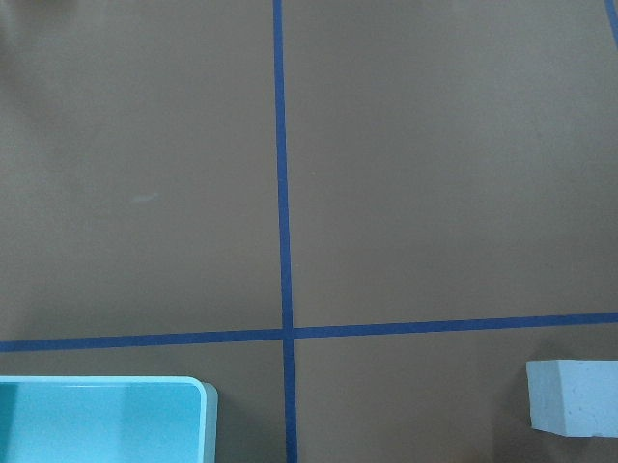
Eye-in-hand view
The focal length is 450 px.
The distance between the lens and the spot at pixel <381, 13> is 0.532 m.
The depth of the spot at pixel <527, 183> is 0.478 m.
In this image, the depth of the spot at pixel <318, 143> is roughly 0.486 m.
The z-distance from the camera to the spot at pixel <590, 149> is 0.489 m.
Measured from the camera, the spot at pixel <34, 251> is 0.450 m away.
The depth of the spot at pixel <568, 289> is 0.448 m.
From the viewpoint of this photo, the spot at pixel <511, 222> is 0.466 m away.
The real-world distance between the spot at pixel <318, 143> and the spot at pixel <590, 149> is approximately 0.298 m.
